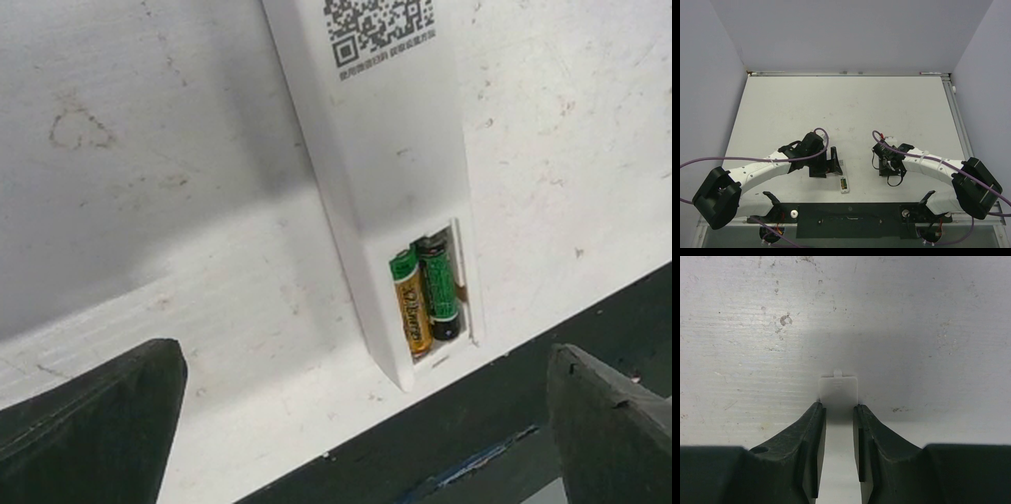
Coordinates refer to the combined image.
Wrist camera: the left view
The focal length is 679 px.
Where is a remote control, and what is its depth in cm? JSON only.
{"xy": [377, 97], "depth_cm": 15.0}
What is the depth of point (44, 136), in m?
0.135
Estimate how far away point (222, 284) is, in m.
0.181
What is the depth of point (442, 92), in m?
0.160
